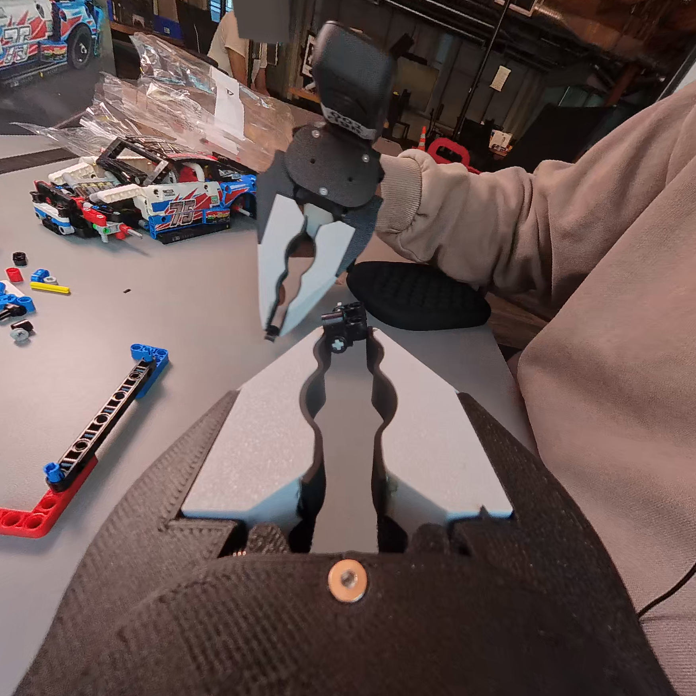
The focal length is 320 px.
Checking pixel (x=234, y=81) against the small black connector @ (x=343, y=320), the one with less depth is the small black connector @ (x=343, y=320).
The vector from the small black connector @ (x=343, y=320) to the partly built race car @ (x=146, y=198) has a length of 30cm.
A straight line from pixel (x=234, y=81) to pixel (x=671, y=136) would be 59cm long.
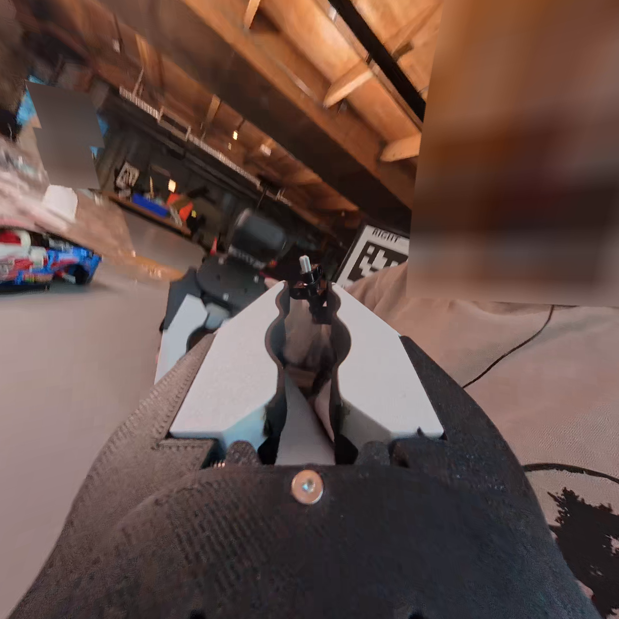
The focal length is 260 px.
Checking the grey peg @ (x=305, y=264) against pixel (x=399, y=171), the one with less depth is the grey peg @ (x=305, y=264).
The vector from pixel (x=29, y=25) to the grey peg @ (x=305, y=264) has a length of 744cm.
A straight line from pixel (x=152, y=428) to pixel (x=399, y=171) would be 514cm long.
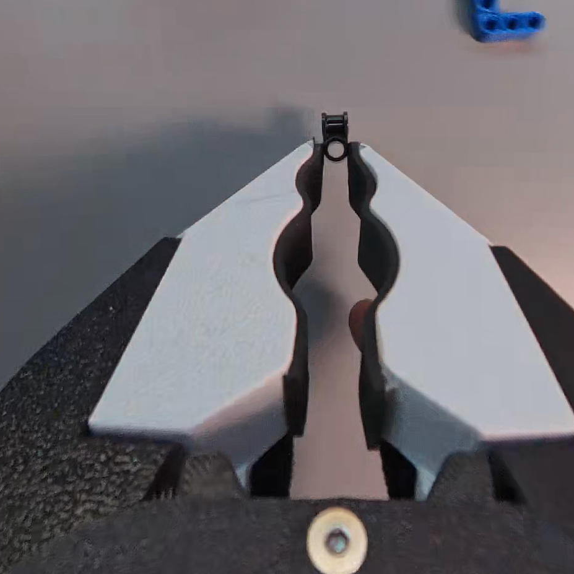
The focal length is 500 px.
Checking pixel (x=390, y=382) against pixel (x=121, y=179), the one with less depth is pixel (x=390, y=382).
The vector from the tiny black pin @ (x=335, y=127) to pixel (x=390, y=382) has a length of 9cm.
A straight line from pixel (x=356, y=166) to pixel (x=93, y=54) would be 10cm long.
